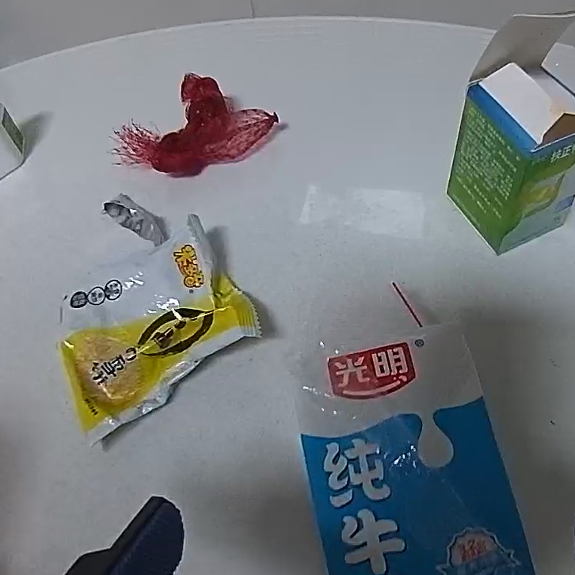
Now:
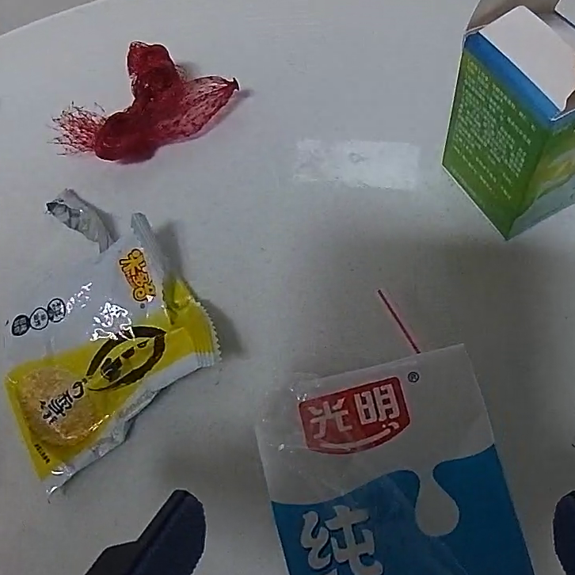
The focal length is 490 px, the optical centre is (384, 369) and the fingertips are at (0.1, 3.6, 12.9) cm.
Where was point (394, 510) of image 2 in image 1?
[401, 445]
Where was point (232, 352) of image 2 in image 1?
[267, 333]
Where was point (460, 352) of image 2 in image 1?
[457, 326]
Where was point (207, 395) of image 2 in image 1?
[241, 369]
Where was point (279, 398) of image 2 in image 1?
[311, 356]
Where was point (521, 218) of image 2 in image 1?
[510, 236]
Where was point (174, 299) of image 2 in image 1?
[219, 288]
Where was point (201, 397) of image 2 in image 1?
[236, 370]
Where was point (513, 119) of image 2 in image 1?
[503, 152]
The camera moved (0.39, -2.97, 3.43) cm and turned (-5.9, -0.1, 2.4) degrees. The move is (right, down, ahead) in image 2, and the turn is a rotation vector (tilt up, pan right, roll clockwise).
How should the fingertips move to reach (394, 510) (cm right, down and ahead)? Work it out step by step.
Match in image 1: (401, 445)
Lens distortion: small
Corrected for the turn = (401, 445) rotated by (5.9, 0.1, -2.4) degrees = (404, 393)
Shift in y = 393 − 510 = -117 px
Pixels from centre = 393 − 369 = 24 px
Depth = (focal length × move down − pixels from centre × move ahead) ÷ shift = (490 × (-2.97) − 24 × 3.43) ÷ (-117) = (-1455.3 − 82.32) ÷ (-117) = -1537.62 ÷ (-117) = 13.1 cm
Right of the camera = (x − centre x) × depth ÷ focal length = (394 − 384) × 13.1 ÷ 490 = 0.3 cm
Down from the camera = (y − centre y) × depth ÷ focal length = (510 − 369) × 13.1 ÷ 490 = 3.8 cm
From the fingertips = (right, down, depth) − fingertips = (0.3, 3.8, 13.1) − (0.1, 3.6, 12.9) = (0.2, 0.2, 0.2) cm
Between the fingers? yes
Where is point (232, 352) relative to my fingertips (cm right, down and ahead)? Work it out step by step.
Match in image 1: (267, 333)
Lens distortion: small
Corrected for the turn = (267, 333) rotated by (5.9, 0.1, -2.4) degrees = (264, 287)
Shift in y = 287 − 352 = -65 px
Pixels from centre = 287 − 369 = -82 px
Depth = (focal length × move down − pixels from centre × move ahead) ÷ shift = (490 × (-2.97) − (-82) × 3.43) ÷ (-65) = (-1455.3 − (-281.26)) ÷ (-65) = -1174.04 ÷ (-65) = 18.1 cm
Right of the camera ≈ -5.8 cm
Down from the camera ≈ -0.7 cm
From the fingertips = (right, down, depth) − fingertips = (-5.8, -0.7, 18.1) − (0.1, 3.6, 12.9) = (-5.9, -4.3, 5.2) cm
Between the fingers? no
